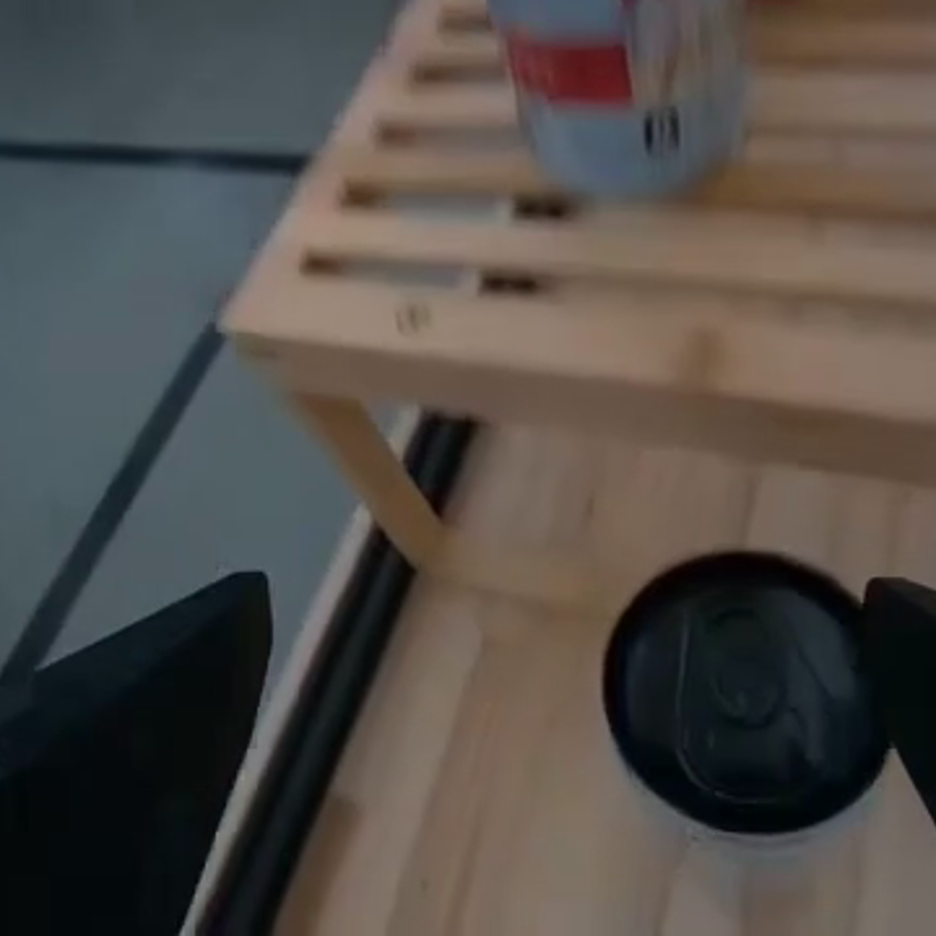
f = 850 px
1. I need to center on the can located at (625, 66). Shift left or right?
Right
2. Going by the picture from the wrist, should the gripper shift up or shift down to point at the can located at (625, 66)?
Up
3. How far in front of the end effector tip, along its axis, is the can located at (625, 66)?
0.096 metres
